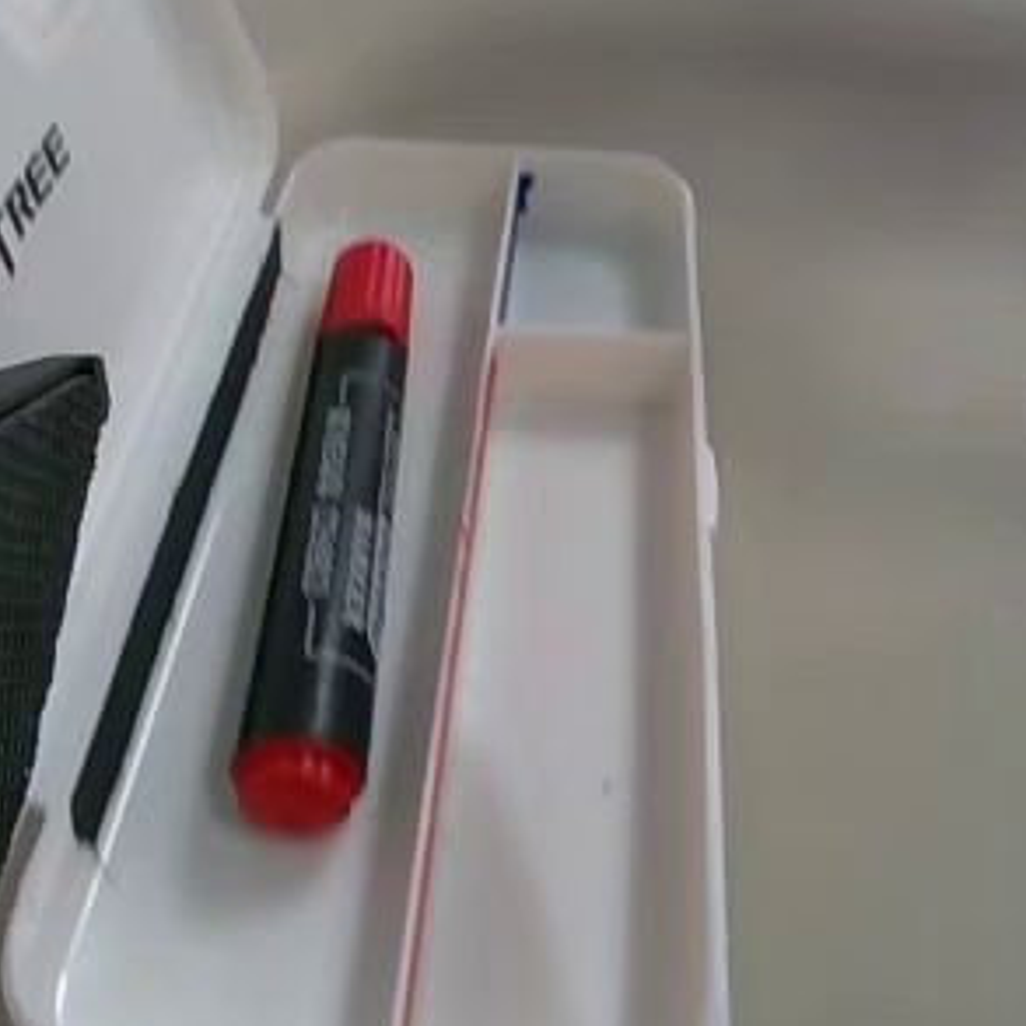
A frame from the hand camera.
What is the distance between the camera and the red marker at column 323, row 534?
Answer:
Roughly 21 cm
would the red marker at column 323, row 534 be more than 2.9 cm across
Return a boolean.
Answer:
False
